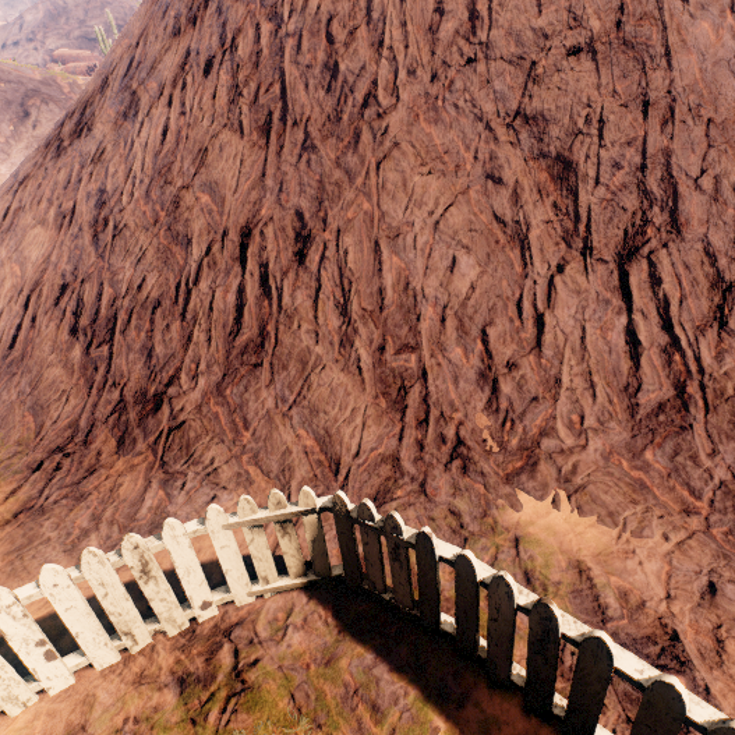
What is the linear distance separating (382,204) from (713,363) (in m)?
3.62

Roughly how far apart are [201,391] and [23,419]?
2.93 meters

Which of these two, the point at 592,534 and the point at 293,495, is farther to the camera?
the point at 293,495

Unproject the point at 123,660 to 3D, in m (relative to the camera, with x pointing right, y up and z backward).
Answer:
(-1.77, -2.13, -3.19)

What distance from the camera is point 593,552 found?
3502 millimetres

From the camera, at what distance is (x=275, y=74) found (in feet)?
19.5

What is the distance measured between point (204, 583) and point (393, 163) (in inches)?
179

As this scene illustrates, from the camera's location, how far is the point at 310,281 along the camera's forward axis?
515 centimetres

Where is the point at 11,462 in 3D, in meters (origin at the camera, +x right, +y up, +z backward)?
(-4.44, -1.19, -5.56)

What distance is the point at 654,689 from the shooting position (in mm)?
1868

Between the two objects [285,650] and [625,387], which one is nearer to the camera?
[285,650]

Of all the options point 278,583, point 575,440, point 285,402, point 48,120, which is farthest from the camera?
point 48,120

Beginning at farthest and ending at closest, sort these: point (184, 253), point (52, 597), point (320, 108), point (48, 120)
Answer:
point (48, 120) > point (184, 253) > point (320, 108) > point (52, 597)

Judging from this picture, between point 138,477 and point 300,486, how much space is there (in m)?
1.90

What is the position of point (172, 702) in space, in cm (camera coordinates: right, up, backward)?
(-128, -220, -288)

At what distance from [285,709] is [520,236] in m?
4.57

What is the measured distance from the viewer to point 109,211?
7087 mm

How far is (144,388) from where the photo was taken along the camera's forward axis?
18.3 ft

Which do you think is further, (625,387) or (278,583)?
(625,387)

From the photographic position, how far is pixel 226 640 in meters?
3.22

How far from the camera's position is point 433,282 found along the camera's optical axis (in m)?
4.78

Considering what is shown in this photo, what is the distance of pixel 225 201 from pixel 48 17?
7210 cm

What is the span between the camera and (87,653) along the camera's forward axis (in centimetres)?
303
